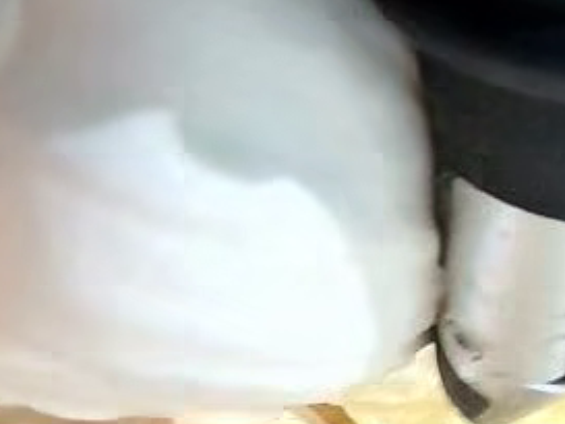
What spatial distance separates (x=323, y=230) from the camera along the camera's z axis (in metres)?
0.08

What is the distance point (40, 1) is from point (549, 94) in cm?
5.8

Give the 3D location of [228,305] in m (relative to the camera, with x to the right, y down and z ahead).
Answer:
(-0.007, 0.012, 0.083)

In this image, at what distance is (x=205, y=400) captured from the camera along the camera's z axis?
3.59 inches

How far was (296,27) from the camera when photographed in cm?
7.5

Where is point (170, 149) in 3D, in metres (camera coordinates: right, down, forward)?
(-0.013, -0.007, 0.073)

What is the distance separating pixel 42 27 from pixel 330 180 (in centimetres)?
4.1

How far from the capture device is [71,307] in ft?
0.26

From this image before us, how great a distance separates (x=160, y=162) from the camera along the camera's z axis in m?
0.07

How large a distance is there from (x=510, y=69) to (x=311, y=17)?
0.076 feet

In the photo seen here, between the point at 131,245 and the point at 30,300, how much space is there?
0.02 metres

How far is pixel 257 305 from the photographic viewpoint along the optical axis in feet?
0.28

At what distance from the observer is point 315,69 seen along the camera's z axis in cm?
7.7

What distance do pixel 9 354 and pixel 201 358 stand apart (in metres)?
0.03

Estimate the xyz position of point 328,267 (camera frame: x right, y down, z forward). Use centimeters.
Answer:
(0.6, 0.7, 8.5)

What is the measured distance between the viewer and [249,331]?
0.281 ft

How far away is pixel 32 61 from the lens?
72mm
